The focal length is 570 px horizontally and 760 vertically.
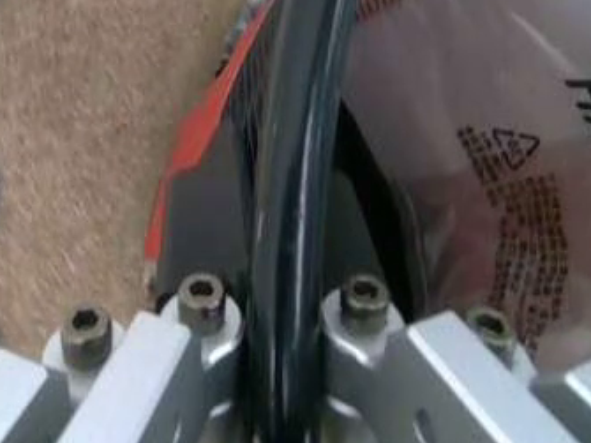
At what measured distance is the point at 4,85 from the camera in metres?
0.331

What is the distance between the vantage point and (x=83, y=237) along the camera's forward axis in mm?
339

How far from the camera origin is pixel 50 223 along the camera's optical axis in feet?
1.096

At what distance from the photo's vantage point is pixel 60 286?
334 mm

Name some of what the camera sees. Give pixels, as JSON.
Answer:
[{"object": "bag", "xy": [554, 135]}]

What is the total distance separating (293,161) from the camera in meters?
0.095

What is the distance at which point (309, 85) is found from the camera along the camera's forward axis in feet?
0.310

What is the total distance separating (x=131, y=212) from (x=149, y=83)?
0.064 m

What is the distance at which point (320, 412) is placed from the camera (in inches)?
3.87

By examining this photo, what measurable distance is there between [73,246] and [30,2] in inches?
4.76

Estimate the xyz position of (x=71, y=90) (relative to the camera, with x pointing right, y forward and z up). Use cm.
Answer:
(-14.1, 34.2, 6.1)

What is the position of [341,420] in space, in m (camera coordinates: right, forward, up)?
(0.007, 0.097, -0.024)

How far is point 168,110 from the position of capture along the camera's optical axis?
361mm

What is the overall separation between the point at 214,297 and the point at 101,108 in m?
0.284
